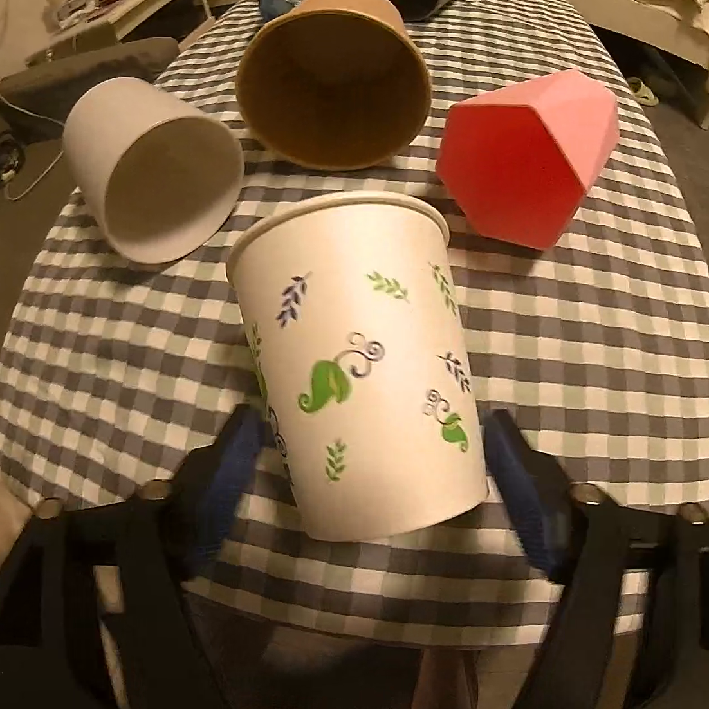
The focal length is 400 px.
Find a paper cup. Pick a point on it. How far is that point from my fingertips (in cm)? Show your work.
Where the fingertips would meet: at (376, 418), depth ≈ 12.9 cm
Paper cup: at (367, 366), depth ≈ 8.9 cm
Forward = object depth − fingertip depth = 8.9 − 12.9 = -4.0 cm
Right of the fingertips ≈ -0.2 cm
Down from the fingertips ≈ -2.4 cm
Distance = √(forward² + right² + down²) = √((-4.0)² + (-0.2)² + (-2.4)²) = 4.7 cm
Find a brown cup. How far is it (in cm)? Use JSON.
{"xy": [335, 83], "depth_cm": 21.4}
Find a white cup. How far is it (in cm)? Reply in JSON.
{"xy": [155, 173], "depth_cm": 18.2}
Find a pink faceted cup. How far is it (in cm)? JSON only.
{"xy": [527, 160], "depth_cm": 13.0}
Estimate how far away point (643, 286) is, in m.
0.158
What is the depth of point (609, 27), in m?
0.833
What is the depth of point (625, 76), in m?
1.056
